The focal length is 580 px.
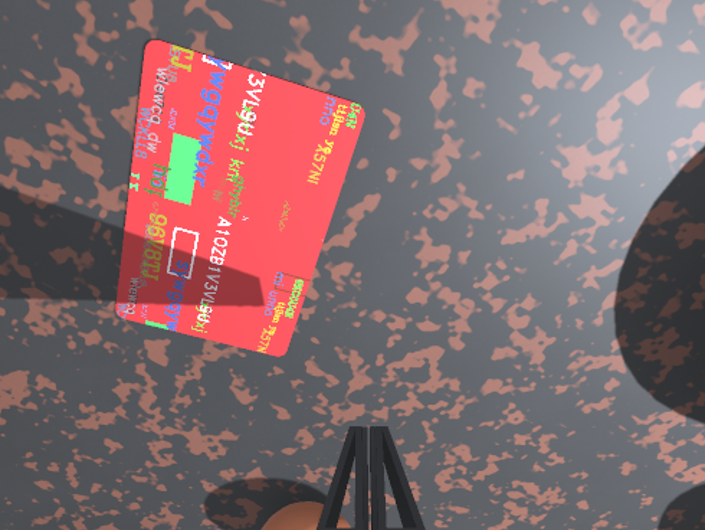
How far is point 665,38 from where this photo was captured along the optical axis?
132mm

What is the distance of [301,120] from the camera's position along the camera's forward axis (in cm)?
14.3

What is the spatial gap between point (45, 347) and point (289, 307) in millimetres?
83

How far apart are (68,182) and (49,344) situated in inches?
2.41

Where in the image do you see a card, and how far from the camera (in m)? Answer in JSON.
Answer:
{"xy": [229, 198], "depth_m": 0.155}

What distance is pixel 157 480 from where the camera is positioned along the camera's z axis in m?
0.222

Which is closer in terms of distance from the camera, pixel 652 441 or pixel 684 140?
pixel 684 140

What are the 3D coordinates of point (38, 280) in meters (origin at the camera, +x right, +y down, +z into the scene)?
(-0.094, 0.005, 0.172)

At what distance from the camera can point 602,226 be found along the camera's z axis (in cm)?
15.9

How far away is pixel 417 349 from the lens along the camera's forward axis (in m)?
0.184

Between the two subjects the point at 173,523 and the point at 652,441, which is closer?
the point at 652,441

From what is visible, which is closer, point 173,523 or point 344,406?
point 344,406

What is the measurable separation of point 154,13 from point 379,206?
0.234 feet

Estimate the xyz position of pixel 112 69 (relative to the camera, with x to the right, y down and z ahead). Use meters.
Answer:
(-0.057, -0.047, 0.138)

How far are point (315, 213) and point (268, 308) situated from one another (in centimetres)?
3.6

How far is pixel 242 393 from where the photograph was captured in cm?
19.6

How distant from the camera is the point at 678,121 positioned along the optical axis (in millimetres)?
142

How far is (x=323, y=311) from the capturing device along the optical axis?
0.176 m
